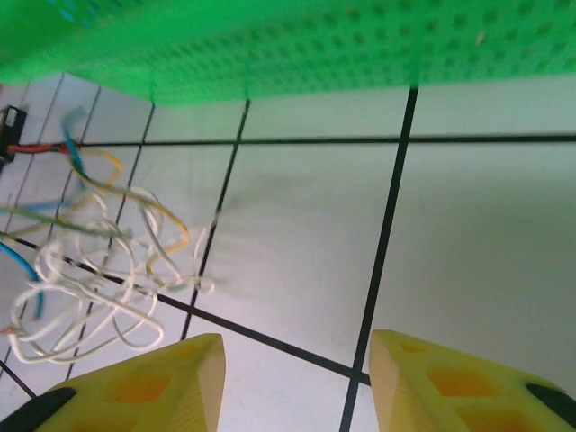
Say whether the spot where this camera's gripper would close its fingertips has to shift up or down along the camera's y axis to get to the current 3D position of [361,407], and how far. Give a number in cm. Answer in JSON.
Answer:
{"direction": "down", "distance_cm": 3.8}

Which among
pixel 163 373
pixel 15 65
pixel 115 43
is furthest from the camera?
pixel 15 65

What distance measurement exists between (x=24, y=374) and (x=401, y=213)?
31.0 centimetres

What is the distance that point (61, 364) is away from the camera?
0.251 m

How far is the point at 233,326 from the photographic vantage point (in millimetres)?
179

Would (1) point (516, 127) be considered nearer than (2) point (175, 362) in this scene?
No

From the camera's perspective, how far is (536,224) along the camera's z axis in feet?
0.395

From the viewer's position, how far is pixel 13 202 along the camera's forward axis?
378 millimetres

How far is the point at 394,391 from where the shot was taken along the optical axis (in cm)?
7.3

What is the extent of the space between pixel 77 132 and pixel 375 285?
32.2 centimetres

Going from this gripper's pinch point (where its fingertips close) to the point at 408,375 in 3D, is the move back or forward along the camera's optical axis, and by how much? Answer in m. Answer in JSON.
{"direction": "back", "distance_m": 0.026}

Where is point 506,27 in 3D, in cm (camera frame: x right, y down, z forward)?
(6.1, -5.4, 9.8)

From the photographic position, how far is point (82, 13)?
0.772 ft

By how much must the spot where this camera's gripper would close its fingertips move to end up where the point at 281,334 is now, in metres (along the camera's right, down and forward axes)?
(-0.005, 0.018, 0.070)

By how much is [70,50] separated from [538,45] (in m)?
0.157

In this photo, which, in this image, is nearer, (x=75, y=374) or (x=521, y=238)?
(x=521, y=238)

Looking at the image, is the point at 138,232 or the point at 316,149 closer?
the point at 316,149

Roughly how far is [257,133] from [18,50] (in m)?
0.144

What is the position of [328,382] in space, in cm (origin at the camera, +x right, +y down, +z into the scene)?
(1.7, 6.7, 14.5)

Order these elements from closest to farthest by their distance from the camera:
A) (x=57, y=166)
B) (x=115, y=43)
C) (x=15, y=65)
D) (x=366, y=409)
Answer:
(x=115, y=43) < (x=366, y=409) < (x=15, y=65) < (x=57, y=166)

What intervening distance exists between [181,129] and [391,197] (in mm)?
161

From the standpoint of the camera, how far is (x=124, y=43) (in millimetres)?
110

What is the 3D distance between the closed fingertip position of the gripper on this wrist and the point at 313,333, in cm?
6.4

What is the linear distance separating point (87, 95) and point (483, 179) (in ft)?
1.180

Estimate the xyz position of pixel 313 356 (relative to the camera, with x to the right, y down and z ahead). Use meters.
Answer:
(0.011, 0.059, 0.152)

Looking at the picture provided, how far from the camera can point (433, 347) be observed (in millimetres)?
78

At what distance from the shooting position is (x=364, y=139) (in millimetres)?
165
